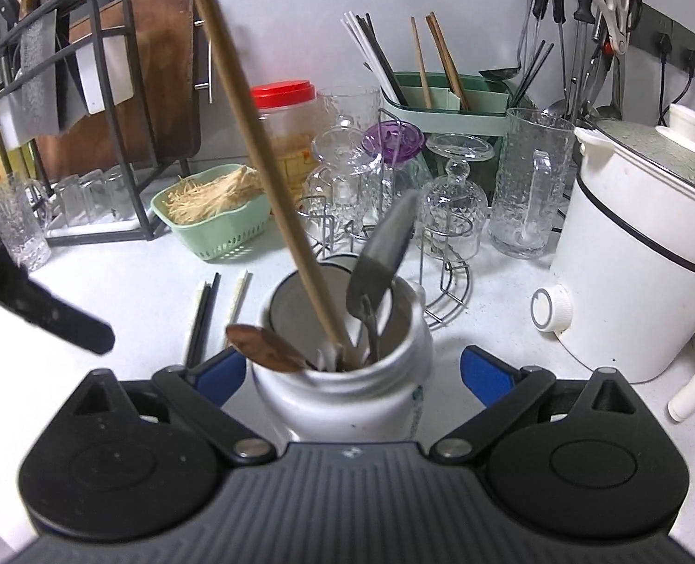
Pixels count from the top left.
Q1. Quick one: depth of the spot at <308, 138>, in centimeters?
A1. 41 cm

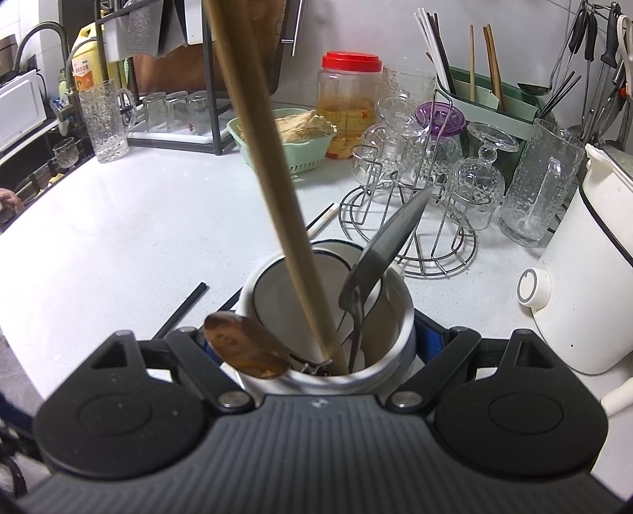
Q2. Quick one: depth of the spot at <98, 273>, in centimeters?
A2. 26 cm

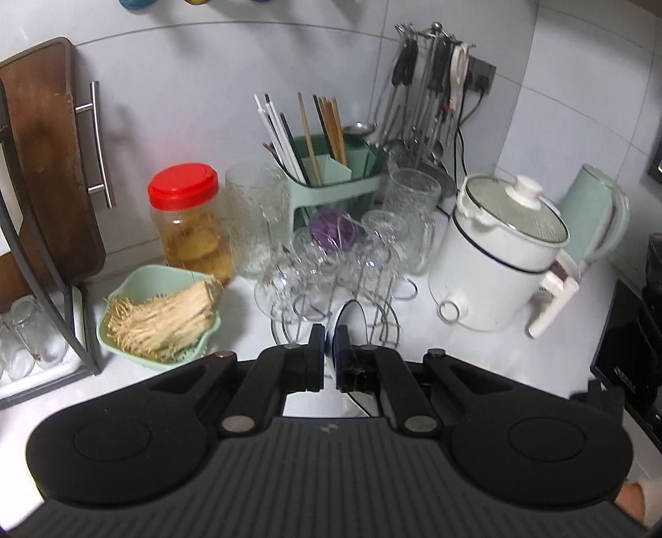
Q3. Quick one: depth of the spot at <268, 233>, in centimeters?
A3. 37 cm

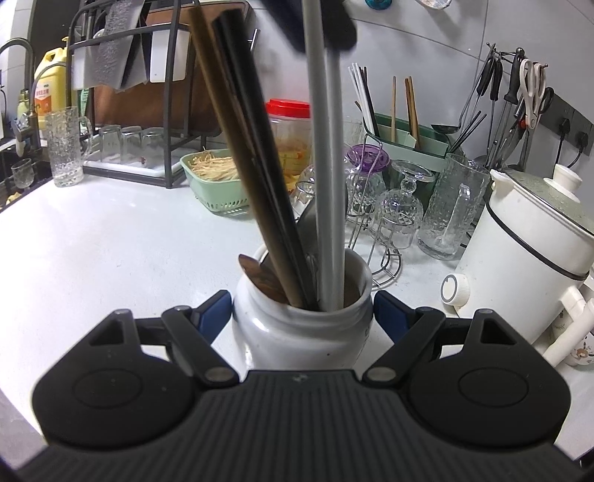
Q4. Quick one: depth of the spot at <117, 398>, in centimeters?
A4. 4 cm

